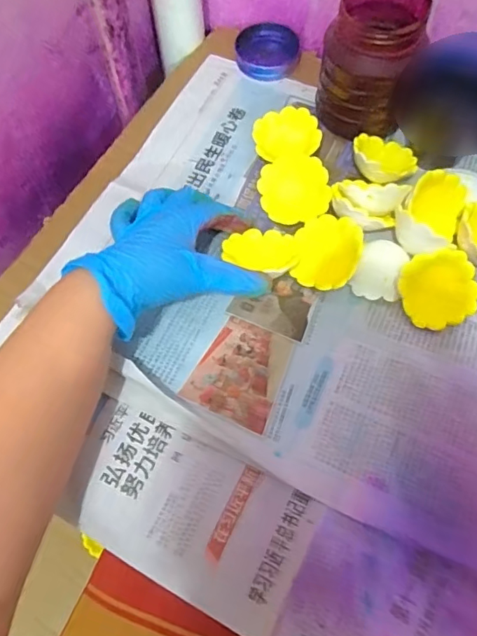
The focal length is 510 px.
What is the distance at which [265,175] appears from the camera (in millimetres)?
434

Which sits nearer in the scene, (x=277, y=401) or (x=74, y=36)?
(x=277, y=401)

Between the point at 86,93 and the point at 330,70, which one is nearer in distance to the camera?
the point at 330,70

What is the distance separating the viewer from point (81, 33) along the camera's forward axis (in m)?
0.460

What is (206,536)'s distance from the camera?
0.336m

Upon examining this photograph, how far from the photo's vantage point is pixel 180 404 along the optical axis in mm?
364

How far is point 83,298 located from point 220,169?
21.8 cm

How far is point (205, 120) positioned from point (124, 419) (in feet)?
0.962

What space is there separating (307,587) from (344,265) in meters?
0.223

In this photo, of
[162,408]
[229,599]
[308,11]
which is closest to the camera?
[229,599]

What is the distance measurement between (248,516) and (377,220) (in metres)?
0.238

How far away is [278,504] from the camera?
346 mm

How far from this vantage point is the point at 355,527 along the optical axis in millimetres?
335

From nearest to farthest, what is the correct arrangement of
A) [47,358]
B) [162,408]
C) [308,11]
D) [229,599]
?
[47,358]
[229,599]
[162,408]
[308,11]

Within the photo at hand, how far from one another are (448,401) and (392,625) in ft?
0.484

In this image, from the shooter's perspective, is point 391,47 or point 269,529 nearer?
point 269,529

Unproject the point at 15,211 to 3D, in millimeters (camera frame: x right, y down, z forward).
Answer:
(-212, -101, 487)

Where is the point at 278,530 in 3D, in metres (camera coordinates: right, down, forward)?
(0.026, 0.140, 0.339)

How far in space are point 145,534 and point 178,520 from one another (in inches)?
0.90

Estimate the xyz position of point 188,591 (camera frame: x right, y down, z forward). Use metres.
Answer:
(-0.031, 0.172, 0.324)

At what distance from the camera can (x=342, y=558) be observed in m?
0.330

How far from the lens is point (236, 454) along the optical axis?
353 mm

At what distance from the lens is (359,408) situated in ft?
1.186
